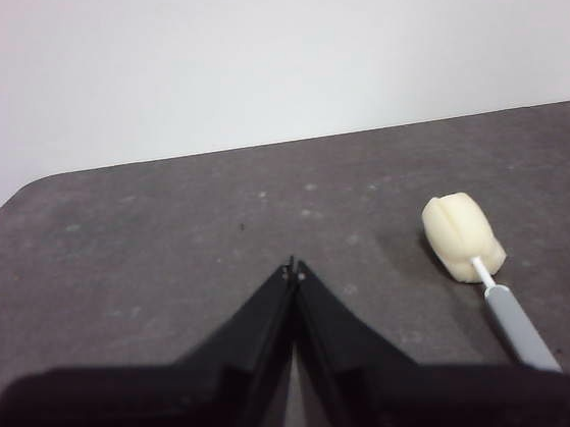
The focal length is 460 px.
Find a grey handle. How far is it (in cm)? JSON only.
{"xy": [517, 327], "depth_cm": 31.6}
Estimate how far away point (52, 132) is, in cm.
72.1
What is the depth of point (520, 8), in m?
0.720
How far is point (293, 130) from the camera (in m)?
0.761
